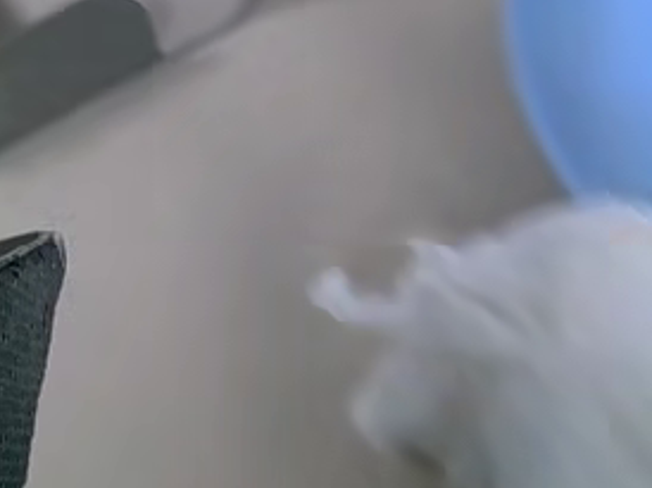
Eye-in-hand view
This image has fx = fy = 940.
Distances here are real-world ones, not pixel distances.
distance point x=584, y=20 to point x=3, y=472: 16.4 centimeters
depth reading for point x=584, y=20: 20.5 centimeters
point x=389, y=13 ↔ point x=279, y=24 distance: 2.6 centimeters
distance between point x=251, y=39 and point x=1, y=132: 6.2 centimeters
extra depth of point x=389, y=13 over point x=3, y=472: 13.6 centimeters
